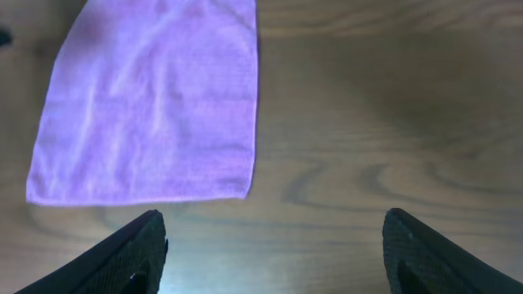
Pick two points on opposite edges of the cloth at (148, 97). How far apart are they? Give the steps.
Real size ≈ 28.5 cm
Opposite edges: (47, 96), (255, 99)
Apparent size = sqrt((255 - 47)^2 + (99 - 96)^2) = 208 px
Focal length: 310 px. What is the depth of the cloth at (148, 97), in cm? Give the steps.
Depth = focal length * real size / apparent size = 310 * 28.5 / 208 = 42.5 cm
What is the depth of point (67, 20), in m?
0.458
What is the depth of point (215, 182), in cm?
38.2
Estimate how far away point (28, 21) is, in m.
0.461
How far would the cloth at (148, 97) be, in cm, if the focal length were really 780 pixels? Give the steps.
Depth = focal length * real size / apparent size = 780 * 28.5 / 208 = 106.9 cm
